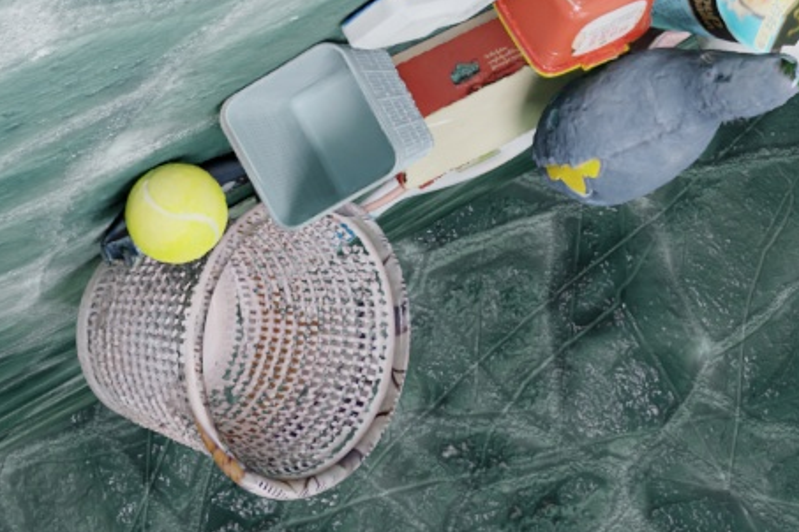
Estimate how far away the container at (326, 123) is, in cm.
100.4
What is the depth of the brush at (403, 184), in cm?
136.2
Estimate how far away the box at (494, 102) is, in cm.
115.4
